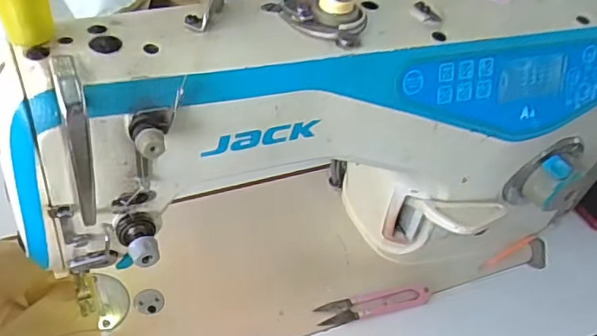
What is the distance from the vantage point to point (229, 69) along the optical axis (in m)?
0.299

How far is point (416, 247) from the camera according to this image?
494 millimetres

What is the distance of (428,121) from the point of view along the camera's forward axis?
373mm

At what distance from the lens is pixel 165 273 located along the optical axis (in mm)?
450

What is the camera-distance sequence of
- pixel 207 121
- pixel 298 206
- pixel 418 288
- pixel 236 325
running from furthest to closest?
pixel 298 206 → pixel 418 288 → pixel 236 325 → pixel 207 121

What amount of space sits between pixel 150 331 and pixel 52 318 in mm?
77

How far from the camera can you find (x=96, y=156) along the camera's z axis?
0.286 metres

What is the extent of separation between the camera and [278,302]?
0.456 metres

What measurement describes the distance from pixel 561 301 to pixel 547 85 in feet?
0.699

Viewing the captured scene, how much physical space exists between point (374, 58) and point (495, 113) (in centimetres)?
10.2

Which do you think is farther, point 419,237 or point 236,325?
point 419,237

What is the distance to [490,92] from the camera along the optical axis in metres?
0.386

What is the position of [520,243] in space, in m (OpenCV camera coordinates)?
(0.205, 0.075, 0.553)

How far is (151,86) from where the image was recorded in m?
0.286

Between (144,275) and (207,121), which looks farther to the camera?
(144,275)

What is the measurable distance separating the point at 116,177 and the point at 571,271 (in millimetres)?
436

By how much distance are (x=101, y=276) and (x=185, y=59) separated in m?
0.226

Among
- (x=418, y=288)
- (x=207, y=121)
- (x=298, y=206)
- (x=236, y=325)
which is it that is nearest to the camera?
(x=207, y=121)

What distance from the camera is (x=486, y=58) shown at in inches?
14.86

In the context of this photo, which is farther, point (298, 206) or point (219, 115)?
point (298, 206)

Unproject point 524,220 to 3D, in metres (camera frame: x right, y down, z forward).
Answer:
(0.207, 0.054, 0.552)

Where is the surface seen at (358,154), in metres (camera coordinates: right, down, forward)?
(0.038, -0.007, 0.386)

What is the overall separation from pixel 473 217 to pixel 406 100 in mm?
121
